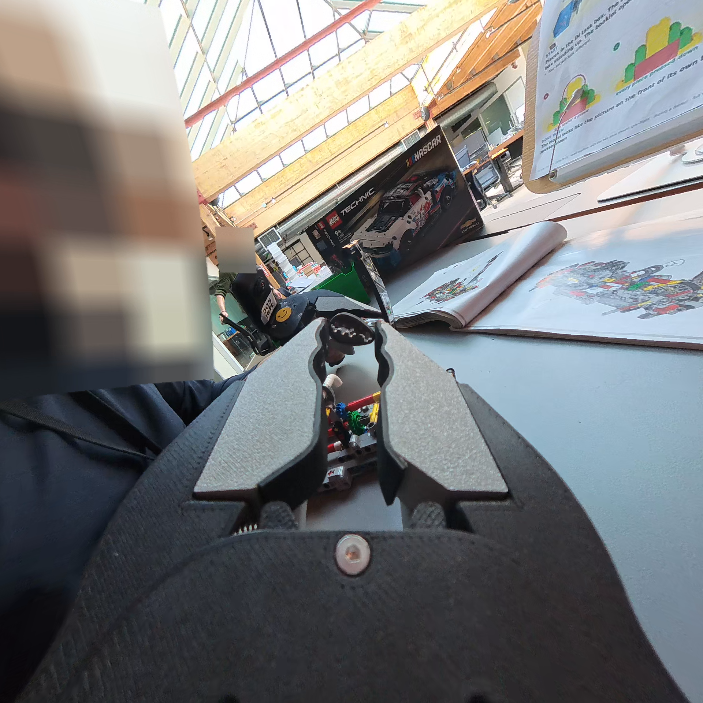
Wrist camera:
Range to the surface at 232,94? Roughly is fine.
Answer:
Approximately 462 cm.
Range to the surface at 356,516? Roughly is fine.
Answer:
Approximately 20 cm.
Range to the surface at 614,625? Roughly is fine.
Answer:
Approximately 5 cm.
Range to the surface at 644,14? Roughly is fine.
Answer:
Approximately 30 cm.
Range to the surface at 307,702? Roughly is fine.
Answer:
Approximately 4 cm.
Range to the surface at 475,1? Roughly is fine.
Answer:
Approximately 486 cm.
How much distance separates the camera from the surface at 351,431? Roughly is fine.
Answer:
Approximately 25 cm.
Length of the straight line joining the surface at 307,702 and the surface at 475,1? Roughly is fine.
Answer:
Approximately 783 cm.
